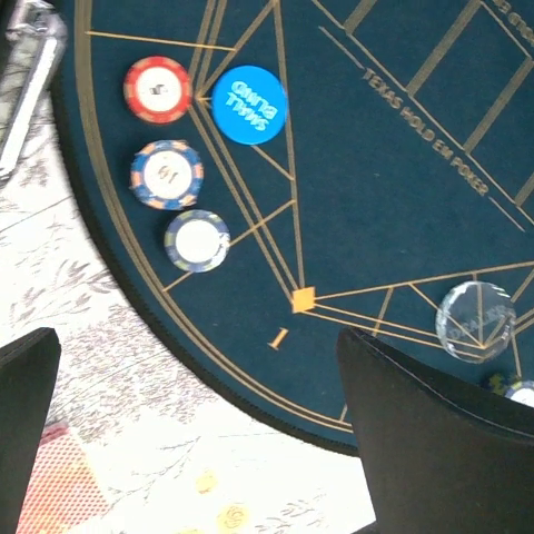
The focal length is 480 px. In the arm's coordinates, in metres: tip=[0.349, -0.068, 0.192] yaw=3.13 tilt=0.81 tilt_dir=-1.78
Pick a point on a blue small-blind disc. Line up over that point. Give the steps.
Blue small-blind disc: at (248, 97)
Spot straight below the gripper: (150, 277)
Error right in the image ≈ 0.065 m
Error up in the image ≈ 0.118 m
Image right, in the arm's axes = (cos(yaw), sin(yaw)) = (cos(3.13), sin(3.13)) = (-1.000, 0.012)
Image up, in the arm's axes = (-sin(yaw), cos(yaw)) = (-0.012, -1.000)
Move = error right * image right + error up * image up = 0.065 * (-1.000, 0.012) + 0.118 * (-0.012, -1.000) = (-0.066, -0.117) m
Goal = tip + move = (0.349, -0.068) + (-0.066, -0.117) = (0.283, -0.185) m
Distance to move = sqrt((-0.066)^2 + (-0.117)^2) = 0.134 m
Lined up to begin with (within 0.02 m)? 0.134 >= 0.02, so no
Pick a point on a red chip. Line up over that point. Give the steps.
Red chip: at (157, 88)
Spot straight below the gripper: (150, 277)
Error right in the image ≈ 0.004 m
Error up in the image ≈ 0.118 m
Image right, in the arm's axes = (cos(yaw), sin(yaw)) = (cos(3.13), sin(3.13)) = (-1.000, 0.012)
Image up, in the arm's axes = (-sin(yaw), cos(yaw)) = (-0.012, -1.000)
Move = error right * image right + error up * image up = 0.004 * (-1.000, 0.012) + 0.118 * (-0.012, -1.000) = (-0.005, -0.118) m
Goal = tip + move = (0.349, -0.068) + (-0.005, -0.118) = (0.344, -0.186) m
Distance to move = sqrt((-0.005)^2 + (-0.118)^2) = 0.118 m
Lined up to begin with (within 0.02 m)? 0.118 >= 0.02, so no
